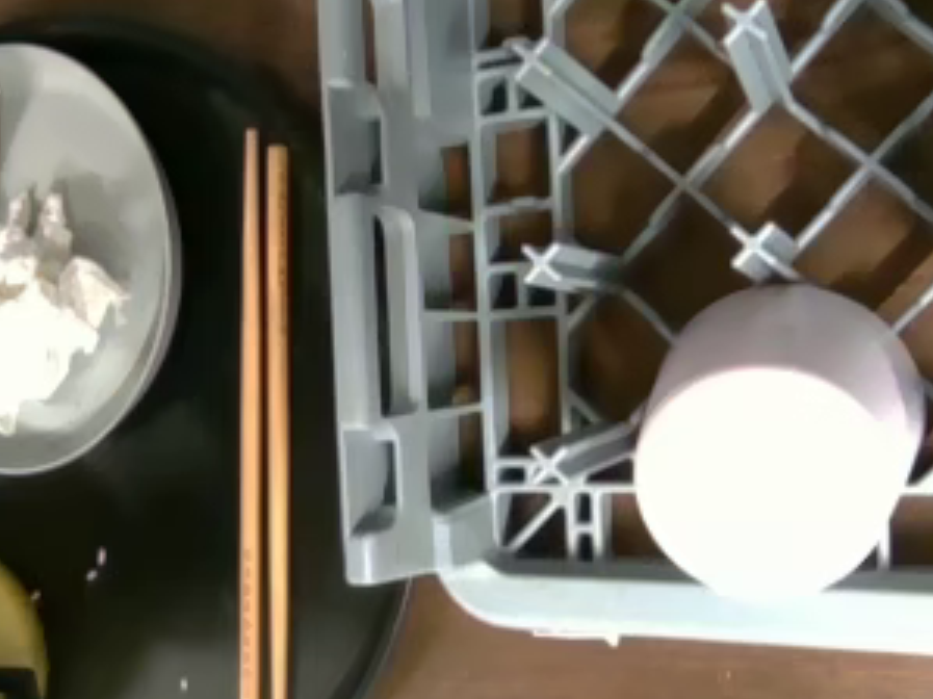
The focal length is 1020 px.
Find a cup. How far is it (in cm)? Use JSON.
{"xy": [784, 416], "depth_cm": 22.8}
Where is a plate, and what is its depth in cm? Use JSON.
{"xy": [70, 138], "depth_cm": 44.5}
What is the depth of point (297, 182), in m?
0.400
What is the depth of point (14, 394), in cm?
44.6
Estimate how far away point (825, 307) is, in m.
0.272
